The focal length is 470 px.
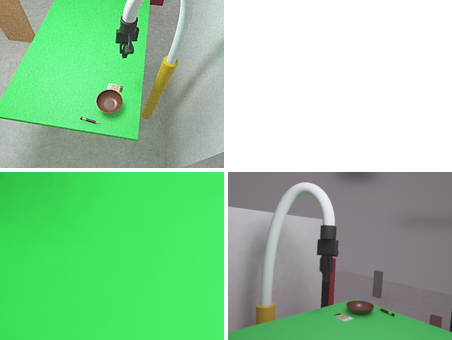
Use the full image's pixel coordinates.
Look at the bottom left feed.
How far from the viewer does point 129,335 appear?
0.298m

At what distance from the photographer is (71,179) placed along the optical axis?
284 millimetres

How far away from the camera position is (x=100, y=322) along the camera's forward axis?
299 mm

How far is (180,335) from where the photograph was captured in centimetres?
29.4

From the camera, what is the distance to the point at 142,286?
291mm

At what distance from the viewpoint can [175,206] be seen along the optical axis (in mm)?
279
